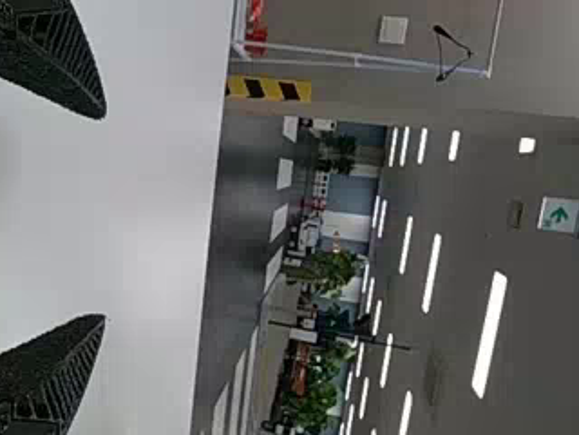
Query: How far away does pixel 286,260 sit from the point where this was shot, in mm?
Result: ~9475 mm
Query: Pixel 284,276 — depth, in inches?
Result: ~343.8 in
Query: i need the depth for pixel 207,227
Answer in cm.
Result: ~60.0 cm
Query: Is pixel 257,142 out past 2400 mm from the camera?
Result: Yes
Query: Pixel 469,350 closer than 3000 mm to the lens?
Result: No
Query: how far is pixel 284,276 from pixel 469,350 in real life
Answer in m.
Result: ~4.730 m
